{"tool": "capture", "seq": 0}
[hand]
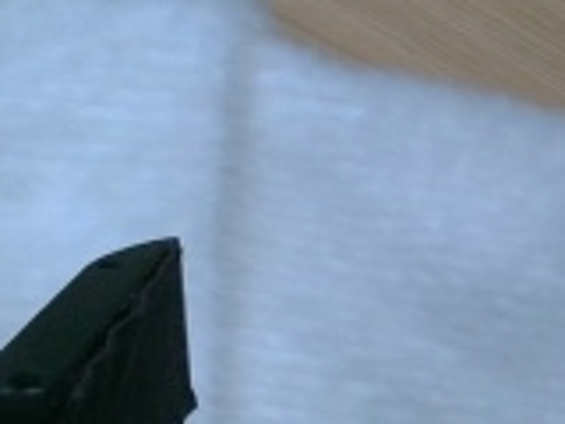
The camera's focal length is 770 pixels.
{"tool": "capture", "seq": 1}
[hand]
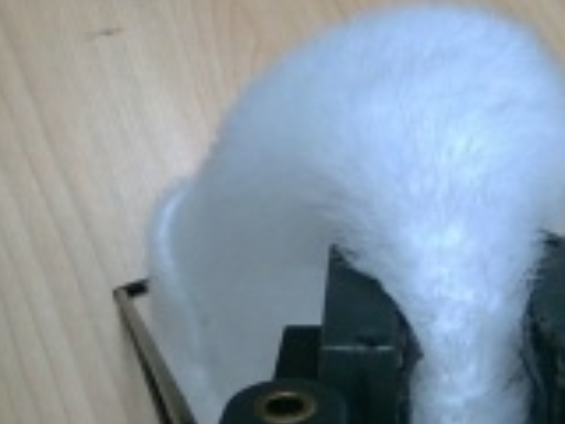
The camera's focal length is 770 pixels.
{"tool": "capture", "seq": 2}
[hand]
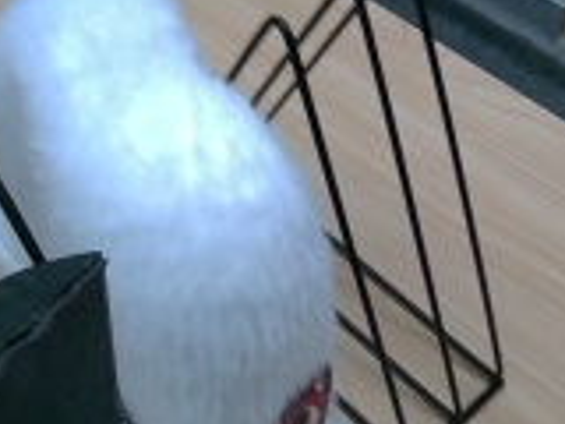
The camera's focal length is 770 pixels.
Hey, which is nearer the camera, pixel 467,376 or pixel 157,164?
pixel 157,164
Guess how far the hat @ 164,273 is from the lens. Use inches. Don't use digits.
eight inches
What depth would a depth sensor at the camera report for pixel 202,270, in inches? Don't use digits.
eight inches
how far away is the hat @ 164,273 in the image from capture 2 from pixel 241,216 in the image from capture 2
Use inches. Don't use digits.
one inch
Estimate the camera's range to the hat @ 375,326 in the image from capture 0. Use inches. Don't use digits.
seven inches
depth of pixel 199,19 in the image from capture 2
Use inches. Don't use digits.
twenty-one inches
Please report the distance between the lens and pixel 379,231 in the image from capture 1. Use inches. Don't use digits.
four inches
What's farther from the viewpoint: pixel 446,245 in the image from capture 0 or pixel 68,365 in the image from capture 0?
pixel 446,245 in the image from capture 0
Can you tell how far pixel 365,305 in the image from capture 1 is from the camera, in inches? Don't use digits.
four inches
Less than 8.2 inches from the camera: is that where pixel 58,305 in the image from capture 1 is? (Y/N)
N
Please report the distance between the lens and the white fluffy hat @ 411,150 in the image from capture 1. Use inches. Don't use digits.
four inches
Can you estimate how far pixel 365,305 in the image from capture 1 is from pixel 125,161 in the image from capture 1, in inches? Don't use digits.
ten inches
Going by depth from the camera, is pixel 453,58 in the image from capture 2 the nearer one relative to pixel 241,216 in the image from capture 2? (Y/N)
N
